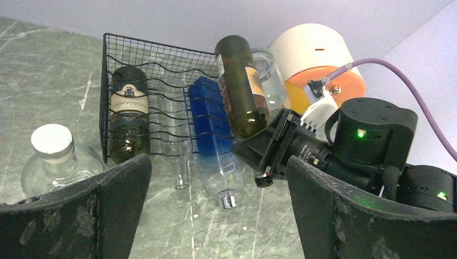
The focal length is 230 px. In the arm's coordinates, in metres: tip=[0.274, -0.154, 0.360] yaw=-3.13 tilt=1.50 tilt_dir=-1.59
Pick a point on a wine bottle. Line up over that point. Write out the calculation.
Wine bottle: pixel (129, 137)
Spot straight below the gripper: (142, 242)
Error right in the picture ≈ -0.067 m
Error up in the picture ≈ 0.159 m
Picture right, in the arm's axes = (cos(yaw), sin(yaw)) = (cos(-3.13), sin(-3.13)) = (-1.000, -0.012)
Picture up, in the arm's axes = (-sin(yaw), cos(yaw)) = (0.012, -1.000)
Move = error right * picture right + error up * picture up = -0.067 * (-1.000, -0.012) + 0.159 * (0.012, -1.000) = (0.069, -0.158) m
Goal = tip + move = (0.274, -0.154) + (0.069, -0.158) = (0.343, -0.312) m
Distance to move = sqrt(0.069^2 + (-0.158)^2) = 0.172 m
Lined up before the move (within 0.02 m)? 0.172 >= 0.02, so no
